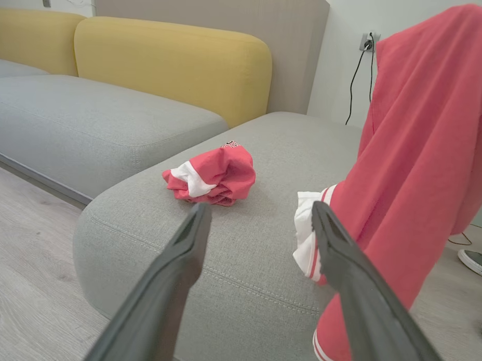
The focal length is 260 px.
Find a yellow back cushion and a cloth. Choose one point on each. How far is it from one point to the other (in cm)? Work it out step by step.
Yellow back cushion: pixel (201, 66), depth ~ 116.5 cm
Cloth: pixel (213, 179), depth ~ 43.5 cm
Difference across the image ~ 55.9 cm
Depth difference = 116.5 - 43.5 = 73.0 cm
Distance = sqrt(difference across the image**2 + depth difference**2) = sqrt(55.9**2 + 73.0**2) = 91.9 cm
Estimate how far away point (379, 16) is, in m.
1.26
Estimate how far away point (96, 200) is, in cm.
49.1
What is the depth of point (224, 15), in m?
1.33
